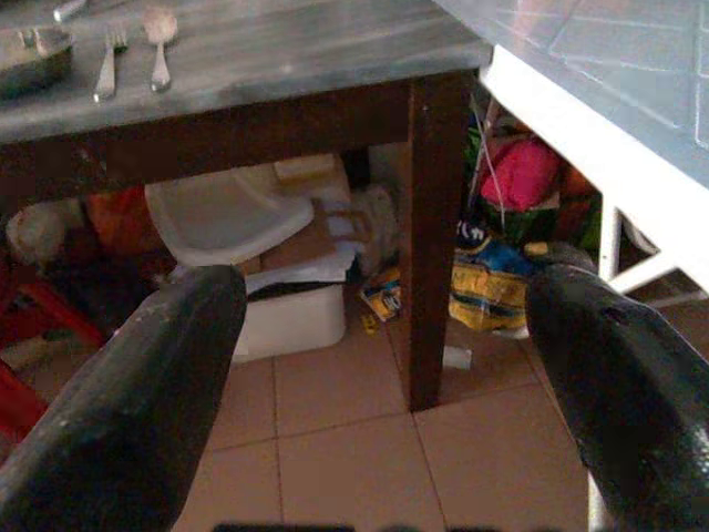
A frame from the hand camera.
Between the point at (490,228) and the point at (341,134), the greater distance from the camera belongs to the point at (490,228).
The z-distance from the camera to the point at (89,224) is 96.4 centimeters.
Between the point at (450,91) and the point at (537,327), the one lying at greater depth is the point at (450,91).
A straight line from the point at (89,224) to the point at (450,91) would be 85.7 centimeters long.
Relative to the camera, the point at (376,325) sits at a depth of 99.3 centimeters.
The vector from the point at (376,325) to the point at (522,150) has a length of 52.3 centimeters.
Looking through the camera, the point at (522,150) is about 103.0 centimeters away.
